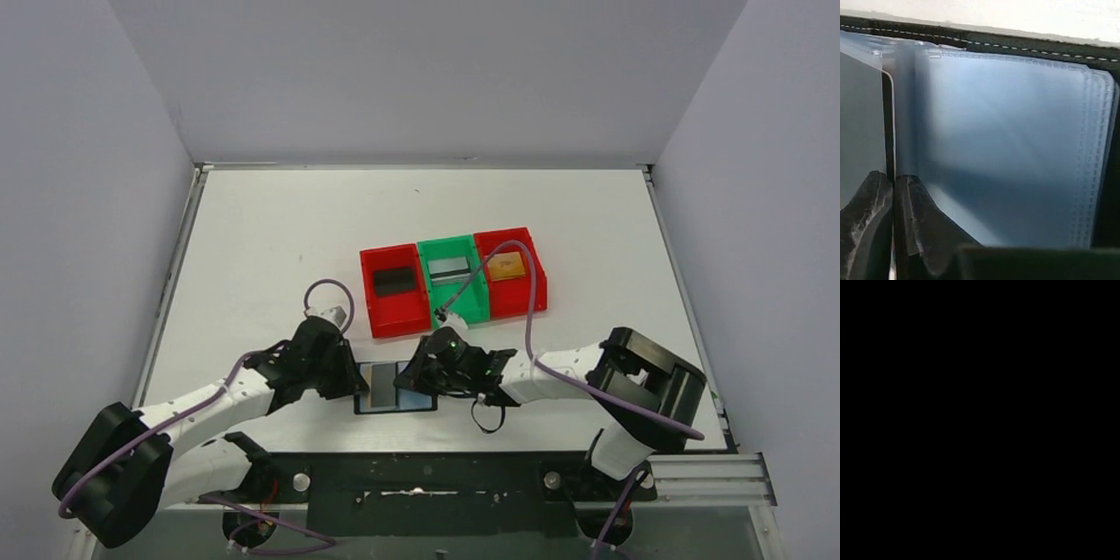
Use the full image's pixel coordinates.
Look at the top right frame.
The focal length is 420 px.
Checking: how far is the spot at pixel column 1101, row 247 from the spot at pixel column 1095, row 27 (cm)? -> 6.1 centimetres
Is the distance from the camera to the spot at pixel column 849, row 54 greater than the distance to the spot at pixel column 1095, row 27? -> yes
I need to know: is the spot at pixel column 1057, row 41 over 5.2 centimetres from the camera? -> yes
